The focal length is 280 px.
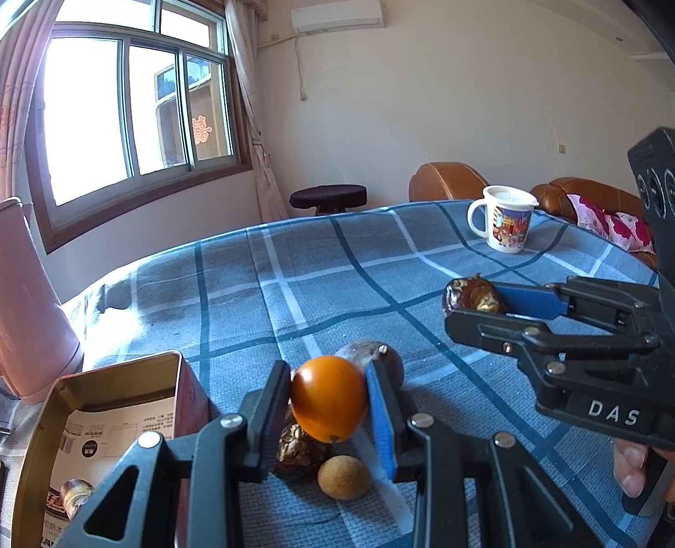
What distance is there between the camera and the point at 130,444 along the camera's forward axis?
0.138 m

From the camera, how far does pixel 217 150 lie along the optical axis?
195.4 centimetres

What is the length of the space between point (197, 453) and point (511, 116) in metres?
2.867

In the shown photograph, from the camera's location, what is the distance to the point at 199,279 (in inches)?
13.20

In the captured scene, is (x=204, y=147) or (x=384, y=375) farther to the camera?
(x=204, y=147)

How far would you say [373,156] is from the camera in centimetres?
229.3

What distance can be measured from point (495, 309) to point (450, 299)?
26 millimetres

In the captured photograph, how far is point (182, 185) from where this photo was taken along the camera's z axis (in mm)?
1375

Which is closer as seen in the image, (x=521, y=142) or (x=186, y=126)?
(x=186, y=126)

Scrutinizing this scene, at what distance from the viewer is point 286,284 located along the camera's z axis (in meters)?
0.340

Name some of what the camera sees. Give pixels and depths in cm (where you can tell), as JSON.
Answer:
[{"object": "small tan round fruit", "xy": [345, 477], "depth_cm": 11.3}, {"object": "blue plaid cloth", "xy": [336, 278], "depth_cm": 35.5}, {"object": "open metal tin", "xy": [108, 442], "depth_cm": 13.5}, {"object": "purple-brown fruit", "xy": [383, 356]}, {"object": "orange fruit", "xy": [329, 398], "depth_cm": 9.9}, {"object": "dark wrinkled fruit", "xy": [299, 451], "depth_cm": 12.5}]

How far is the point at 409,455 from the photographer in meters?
0.064

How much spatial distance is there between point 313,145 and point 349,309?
2364 mm

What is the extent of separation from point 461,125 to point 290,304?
2.465 m

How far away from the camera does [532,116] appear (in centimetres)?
181.8

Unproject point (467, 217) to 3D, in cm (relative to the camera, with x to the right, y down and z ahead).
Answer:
(22.5, -10.0, 44.0)

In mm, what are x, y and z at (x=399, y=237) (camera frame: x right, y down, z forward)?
(97, -57, 424)

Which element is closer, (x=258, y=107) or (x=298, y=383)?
(x=298, y=383)
